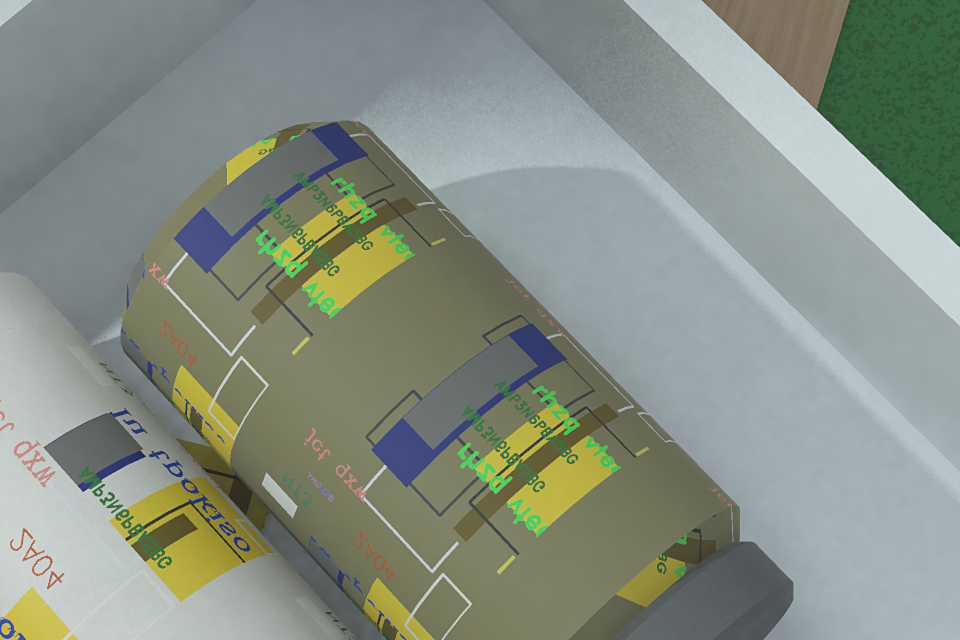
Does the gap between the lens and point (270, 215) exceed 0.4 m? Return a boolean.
true

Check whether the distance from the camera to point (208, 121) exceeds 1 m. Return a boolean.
false

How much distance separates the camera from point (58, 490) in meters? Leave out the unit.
0.493

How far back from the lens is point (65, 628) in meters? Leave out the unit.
0.485

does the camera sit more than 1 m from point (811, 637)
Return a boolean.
false

